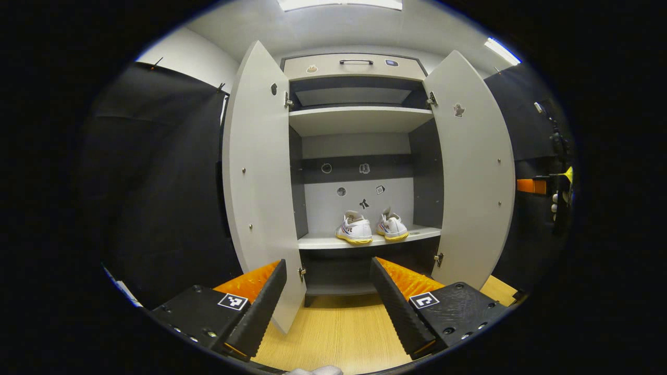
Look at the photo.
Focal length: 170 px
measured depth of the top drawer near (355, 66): 398 mm.
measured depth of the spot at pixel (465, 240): 331 mm.
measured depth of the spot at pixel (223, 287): 79 mm.
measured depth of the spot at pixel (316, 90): 512 mm.
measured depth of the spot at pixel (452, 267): 369 mm.
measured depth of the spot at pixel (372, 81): 438 mm.
